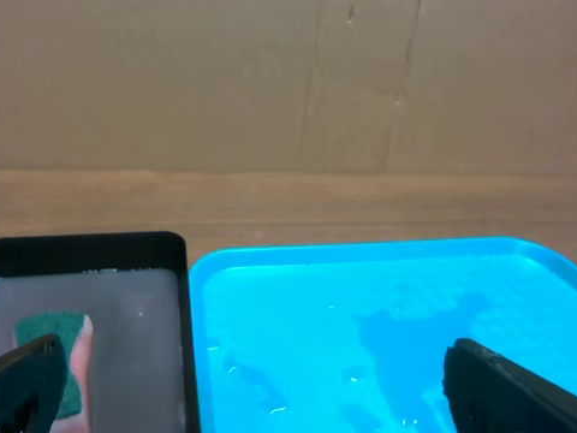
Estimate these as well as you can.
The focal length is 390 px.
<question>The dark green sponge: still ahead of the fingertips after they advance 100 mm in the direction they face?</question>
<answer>yep</answer>
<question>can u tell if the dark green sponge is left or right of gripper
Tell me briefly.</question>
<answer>Hmm, left.</answer>
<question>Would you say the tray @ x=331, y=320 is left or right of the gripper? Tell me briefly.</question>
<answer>Right, as far as I can tell.</answer>
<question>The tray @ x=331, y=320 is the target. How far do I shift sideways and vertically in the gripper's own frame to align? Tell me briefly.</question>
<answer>The gripper should go 66 mm right and 159 mm down.</answer>
